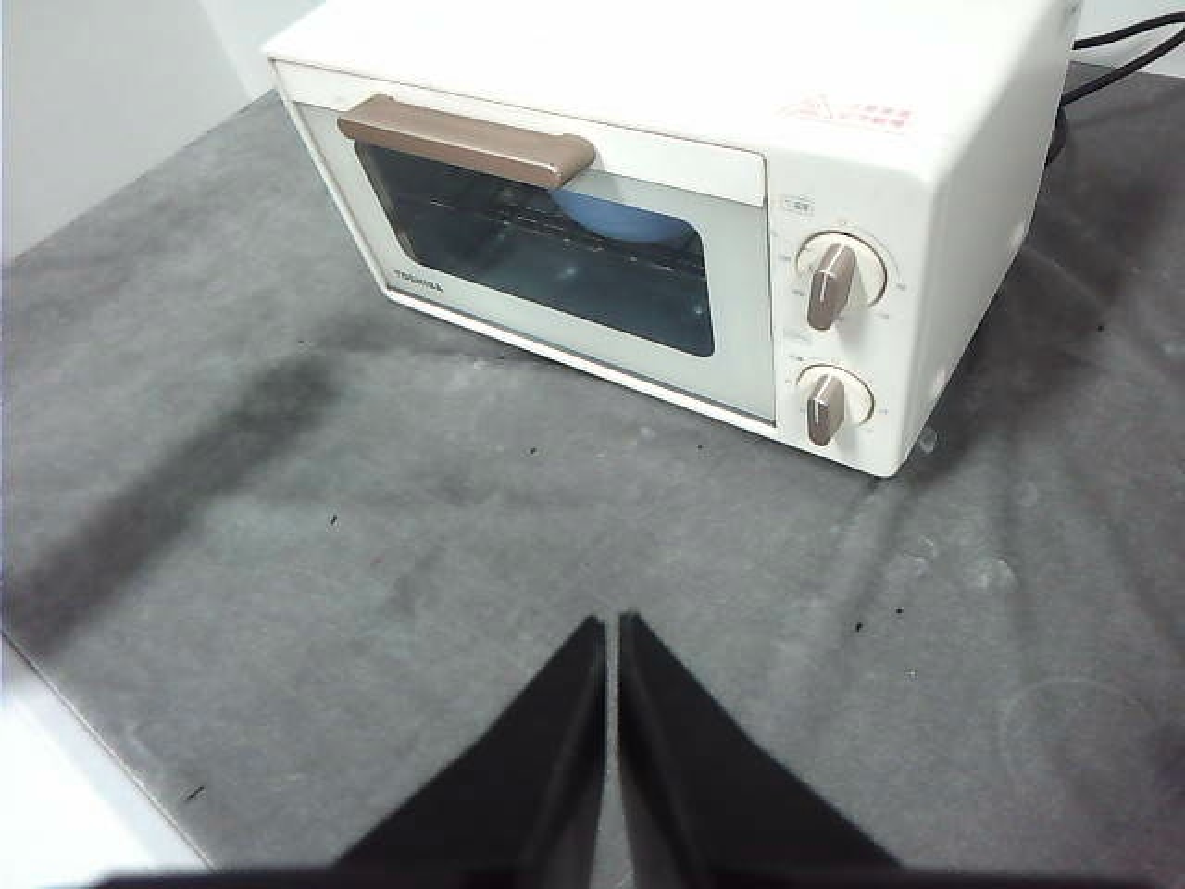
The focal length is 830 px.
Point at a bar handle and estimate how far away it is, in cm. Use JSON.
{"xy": [524, 156], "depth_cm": 36.1}
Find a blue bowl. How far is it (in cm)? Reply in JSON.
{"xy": [615, 221], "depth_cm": 39.9}
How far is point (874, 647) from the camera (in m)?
0.389
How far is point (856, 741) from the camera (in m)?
0.365
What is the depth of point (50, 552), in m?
0.517
